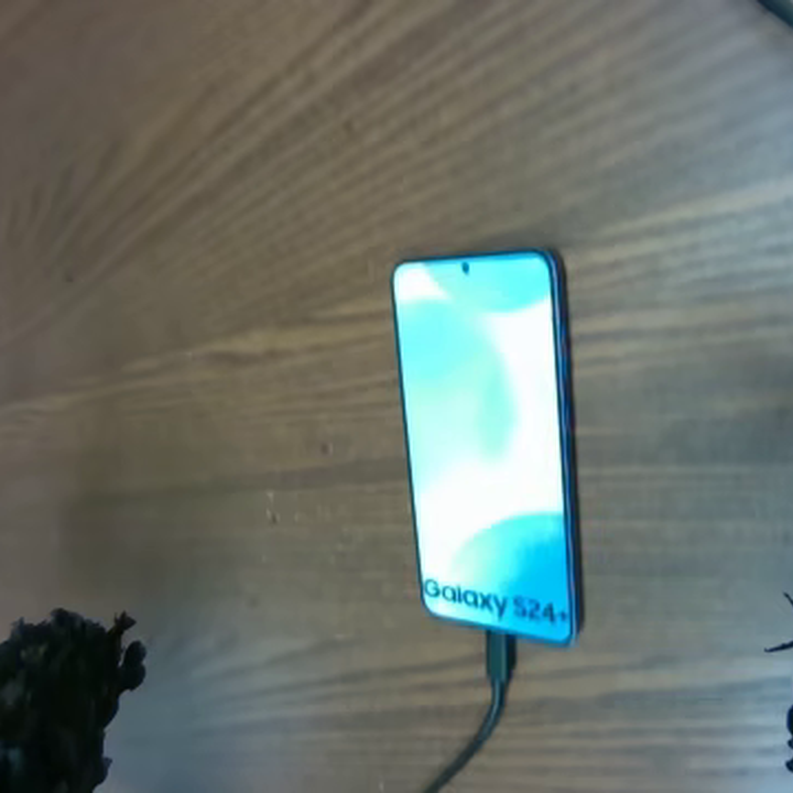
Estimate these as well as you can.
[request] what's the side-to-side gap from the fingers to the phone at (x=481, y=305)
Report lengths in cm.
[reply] 0.4cm right
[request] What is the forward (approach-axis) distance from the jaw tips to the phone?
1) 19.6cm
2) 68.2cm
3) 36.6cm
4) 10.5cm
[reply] 1) 19.6cm
